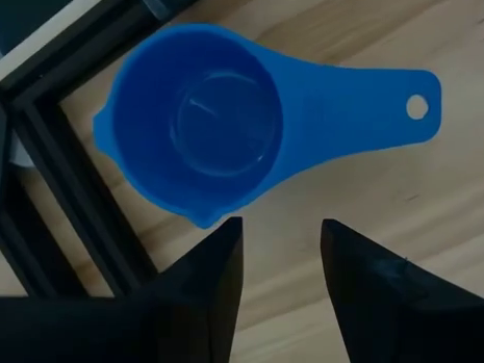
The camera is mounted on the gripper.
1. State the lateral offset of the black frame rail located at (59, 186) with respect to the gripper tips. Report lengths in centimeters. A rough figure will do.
It's 12 cm left.
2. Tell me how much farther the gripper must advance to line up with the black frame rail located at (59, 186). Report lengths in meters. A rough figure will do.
Something like 0.08 m.
